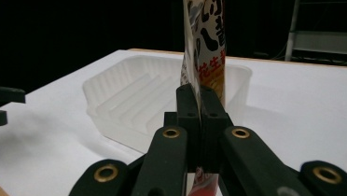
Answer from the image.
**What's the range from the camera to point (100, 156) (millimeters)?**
Roughly 306 mm

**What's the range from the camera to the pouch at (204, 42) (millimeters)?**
Roughly 96 mm

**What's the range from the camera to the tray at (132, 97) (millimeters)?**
Roughly 323 mm

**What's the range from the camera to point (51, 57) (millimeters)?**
Roughly 1131 mm

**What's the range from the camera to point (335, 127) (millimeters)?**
Roughly 282 mm

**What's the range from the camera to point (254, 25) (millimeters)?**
Roughly 1522 mm

